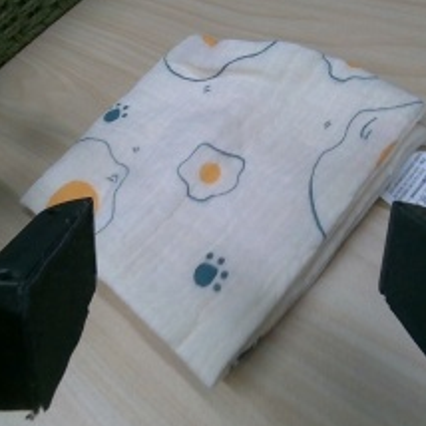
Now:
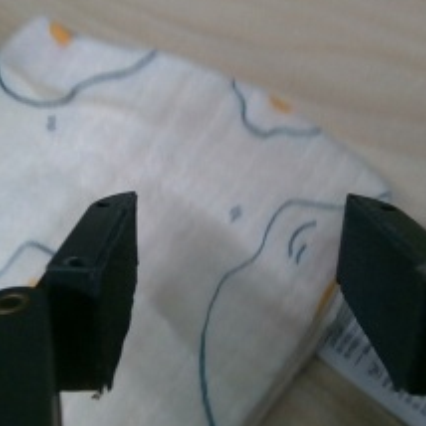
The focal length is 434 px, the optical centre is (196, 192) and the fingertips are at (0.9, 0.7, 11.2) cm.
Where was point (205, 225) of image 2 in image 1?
[309, 132]
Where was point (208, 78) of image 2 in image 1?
[308, 53]
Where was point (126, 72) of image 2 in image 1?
[257, 53]
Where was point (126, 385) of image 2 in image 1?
[265, 209]
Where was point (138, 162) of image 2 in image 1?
[266, 102]
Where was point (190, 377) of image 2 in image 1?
[304, 200]
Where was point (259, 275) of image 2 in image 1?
[344, 148]
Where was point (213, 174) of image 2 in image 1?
[313, 105]
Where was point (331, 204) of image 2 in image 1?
[385, 107]
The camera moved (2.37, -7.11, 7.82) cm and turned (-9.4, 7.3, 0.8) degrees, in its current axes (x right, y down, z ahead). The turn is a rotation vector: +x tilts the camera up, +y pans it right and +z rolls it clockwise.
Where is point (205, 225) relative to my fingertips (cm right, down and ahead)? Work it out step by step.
Same point in image 1: (309, 132)
Lens distortion: small
With the camera's turn undone = (309, 132) rotated by (9.4, -7.3, -0.8) degrees = (253, 58)
Parallax in y = 58 − 225 = -167 px
Pixels from centre = 58 − 192 = -134 px
Depth = (focal length × move down − pixels from centre × move ahead) ÷ parallax = (434 × (-7.11) − (-134) × 7.82) ÷ (-167) = (-3085.74 − (-1047.88)) ÷ (-167) = -2037.86 ÷ (-167) = 12.2 cm
Right of the camera = (x − centre x) × depth ÷ focal length = (205 − 196) × 12.2 ÷ 434 = 0.3 cm
Down from the camera = (y − centre y) × depth ÷ focal length = (225 − 192) × 12.2 ÷ 434 = 0.9 cm
From the fingertips = (right, down, depth) − fingertips = (0.3, 0.9, 12.2) − (0.9, 0.7, 11.2) = (-0.6, 0.2, 1.0) cm
Is that point where the fingertips would close? maybe
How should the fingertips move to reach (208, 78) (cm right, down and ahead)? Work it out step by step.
Same point in image 1: (308, 53)
Lens distortion: small
With the camera's turn undone = (308, 53) rotated by (9.4, -7.3, -0.8) degrees = (254, -27)
Parallax in y = -27 − 78 = -105 px
Pixels from centre = -27 − 192 = -219 px
Depth = (focal length × move down − pixels from centre × move ahead) ÷ parallax = (434 × (-7.11) − (-219) × 7.82) ÷ (-105) = (-3085.74 − (-1712.58)) ÷ (-105) = -1373.16 ÷ (-105) = 13.1 cm
Right of the camera = (x − centre x) × depth ÷ focal length = (208 − 196) × 13.1 ÷ 434 = 0.4 cm
Down from the camera = (y − centre y) × depth ÷ focal length = (78 − 192) × 13.1 ÷ 434 = -3.4 cm
From the fingertips = (right, down, depth) − fingertips = (0.4, -3.4, 13.1) − (0.9, 0.7, 11.2) = (-0.5, -4.1, 1.9) cm
Is that point where the fingertips would close? no
